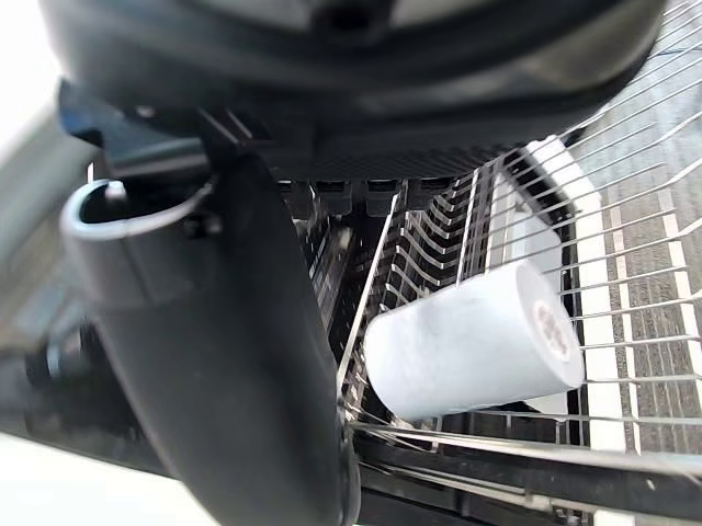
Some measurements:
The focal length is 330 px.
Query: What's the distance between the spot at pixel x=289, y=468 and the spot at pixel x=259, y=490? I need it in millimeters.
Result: 7 mm
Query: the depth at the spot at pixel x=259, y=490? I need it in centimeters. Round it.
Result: 7 cm
